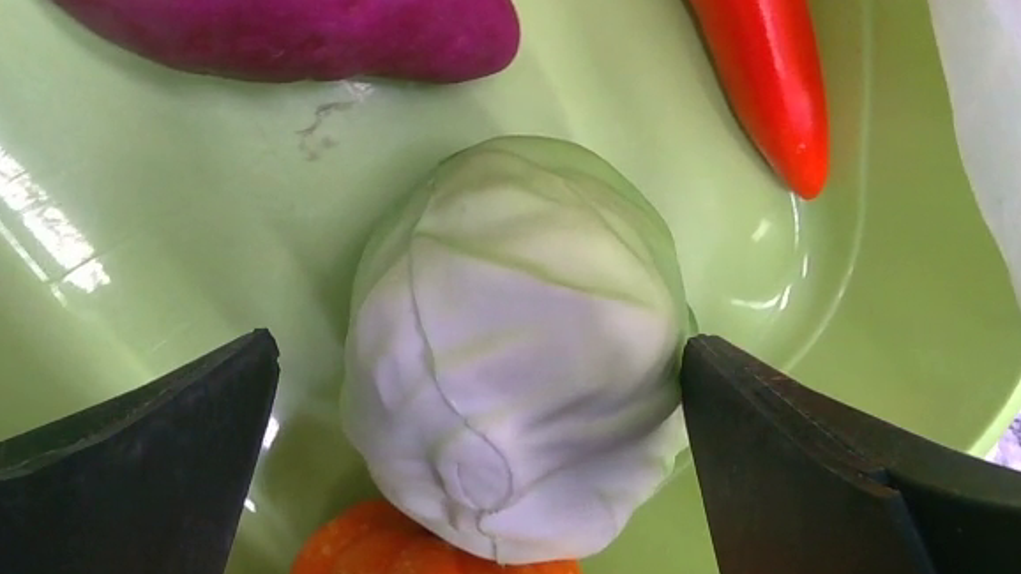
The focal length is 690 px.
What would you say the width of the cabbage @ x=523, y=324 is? 6.6 cm.
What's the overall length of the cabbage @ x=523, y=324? 9.5 cm.
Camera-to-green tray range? 18.0 cm.
